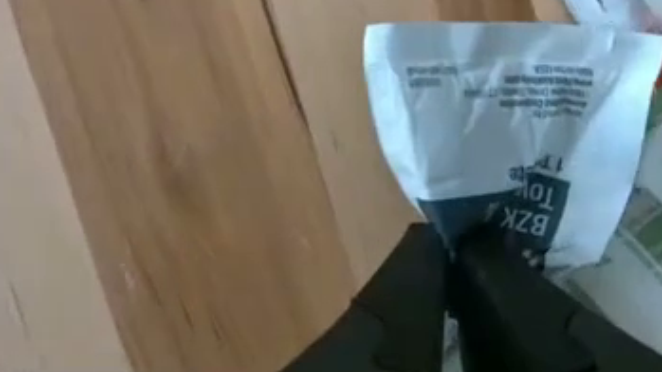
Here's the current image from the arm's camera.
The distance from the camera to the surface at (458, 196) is 0.095 metres.
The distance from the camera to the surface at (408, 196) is 0.096 metres.
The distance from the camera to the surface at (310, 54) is 0.104 metres.
